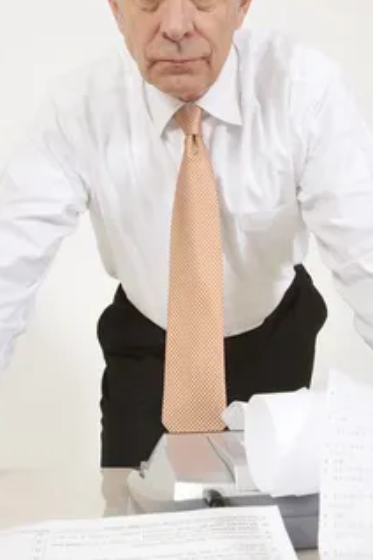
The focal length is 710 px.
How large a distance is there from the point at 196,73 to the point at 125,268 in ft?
1.37

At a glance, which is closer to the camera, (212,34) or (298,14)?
(212,34)

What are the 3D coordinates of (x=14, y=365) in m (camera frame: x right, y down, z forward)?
(-0.52, 0.26, 2.21)

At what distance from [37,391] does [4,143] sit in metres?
0.76

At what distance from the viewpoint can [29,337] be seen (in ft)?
7.31

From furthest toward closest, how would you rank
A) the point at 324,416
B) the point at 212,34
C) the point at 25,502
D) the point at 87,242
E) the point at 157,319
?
the point at 87,242 > the point at 157,319 > the point at 212,34 > the point at 25,502 > the point at 324,416

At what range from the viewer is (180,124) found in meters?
1.23

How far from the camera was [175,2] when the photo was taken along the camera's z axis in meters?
1.12

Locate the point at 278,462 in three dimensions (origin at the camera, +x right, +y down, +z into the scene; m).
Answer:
(0.08, 0.17, 0.65)

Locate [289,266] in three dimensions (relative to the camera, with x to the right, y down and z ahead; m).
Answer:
(0.20, -0.03, 1.41)

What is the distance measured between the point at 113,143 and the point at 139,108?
0.08m

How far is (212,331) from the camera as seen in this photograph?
1.07 metres

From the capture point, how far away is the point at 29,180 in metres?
1.18

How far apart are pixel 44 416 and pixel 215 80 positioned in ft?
4.51

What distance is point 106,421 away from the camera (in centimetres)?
151

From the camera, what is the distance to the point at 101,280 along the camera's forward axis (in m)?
2.33

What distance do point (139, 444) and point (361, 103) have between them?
6.45 feet

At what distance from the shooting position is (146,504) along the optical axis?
72 cm

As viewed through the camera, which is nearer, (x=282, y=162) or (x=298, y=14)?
(x=282, y=162)

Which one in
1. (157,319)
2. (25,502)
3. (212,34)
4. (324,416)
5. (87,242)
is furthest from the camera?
(87,242)

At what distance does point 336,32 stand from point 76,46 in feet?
3.63

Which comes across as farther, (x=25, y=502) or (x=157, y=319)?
(x=157, y=319)

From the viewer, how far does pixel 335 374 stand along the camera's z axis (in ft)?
2.03
